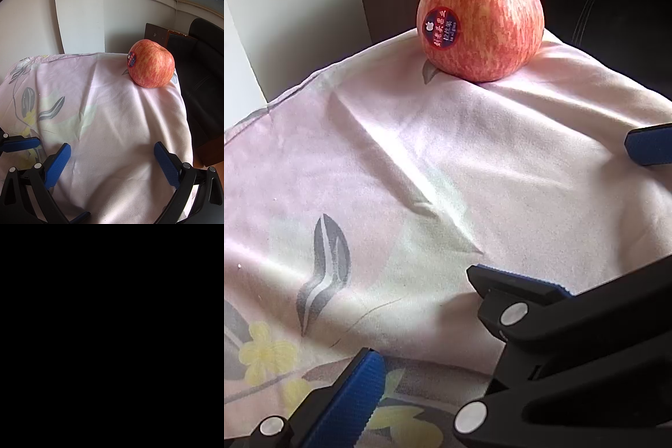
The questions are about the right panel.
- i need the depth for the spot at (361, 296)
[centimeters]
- Approximately 13.6 centimeters.
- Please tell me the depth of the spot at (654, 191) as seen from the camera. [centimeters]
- Approximately 14.0 centimeters.
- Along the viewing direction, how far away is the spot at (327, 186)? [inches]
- Approximately 7.2 inches.
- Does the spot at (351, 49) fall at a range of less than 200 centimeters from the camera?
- Yes.
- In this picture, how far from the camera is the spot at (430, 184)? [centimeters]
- Approximately 16.9 centimeters.
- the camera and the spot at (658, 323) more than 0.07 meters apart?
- No.
